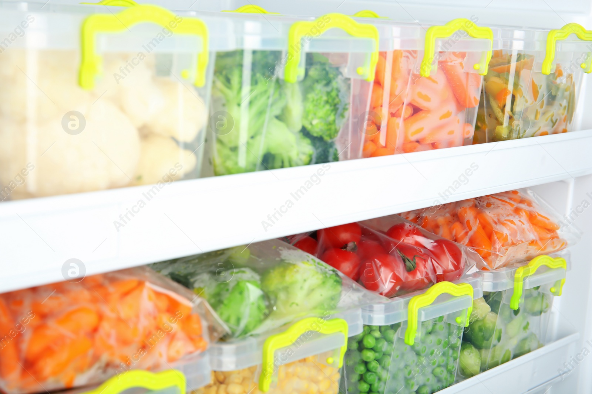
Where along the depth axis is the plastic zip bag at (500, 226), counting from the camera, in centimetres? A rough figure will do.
75 centimetres.

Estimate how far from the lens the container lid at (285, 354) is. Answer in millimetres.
585 millimetres.

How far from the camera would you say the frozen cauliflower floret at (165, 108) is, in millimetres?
501 millimetres.

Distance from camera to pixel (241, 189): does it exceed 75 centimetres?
No.

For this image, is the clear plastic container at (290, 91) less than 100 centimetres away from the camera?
Yes.

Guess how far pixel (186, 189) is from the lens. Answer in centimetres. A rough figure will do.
50 centimetres.

